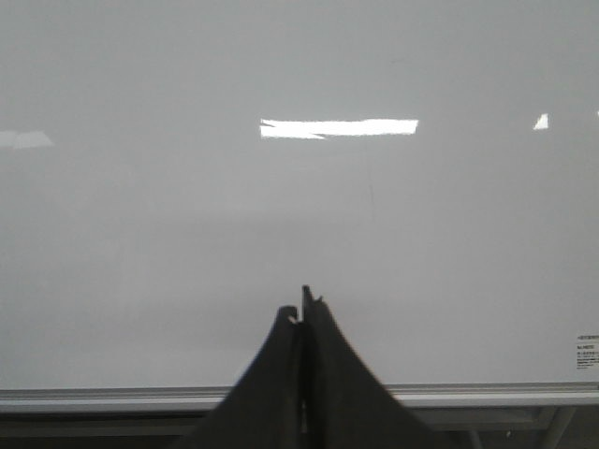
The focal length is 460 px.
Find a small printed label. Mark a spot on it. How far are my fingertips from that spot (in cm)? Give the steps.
Where the fingertips would meet: pixel (308, 340), depth ≈ 11.7 cm
Small printed label: pixel (588, 353), depth ≈ 36.0 cm
Ahead = object depth − fingertip depth = 36.0 − 11.7 = 24.3 cm
Right of the fingertips ≈ 22.3 cm
Down from the fingertips ≈ 7.6 cm
Total distance = √(ahead² + right² + down²) = √(24.3² + 22.3² + 7.6²) = 33.8 cm
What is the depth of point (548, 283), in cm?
35.1
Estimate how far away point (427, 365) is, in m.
0.362
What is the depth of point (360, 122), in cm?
34.0
